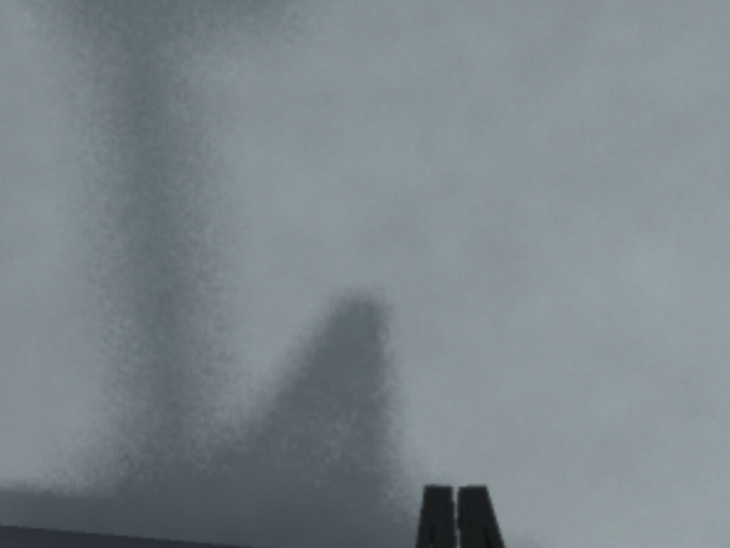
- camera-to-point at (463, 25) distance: 19.1 cm
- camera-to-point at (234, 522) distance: 20.2 cm
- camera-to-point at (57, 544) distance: 19.7 cm
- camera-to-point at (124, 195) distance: 20.2 cm
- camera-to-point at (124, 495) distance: 20.5 cm
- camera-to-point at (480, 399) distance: 19.4 cm
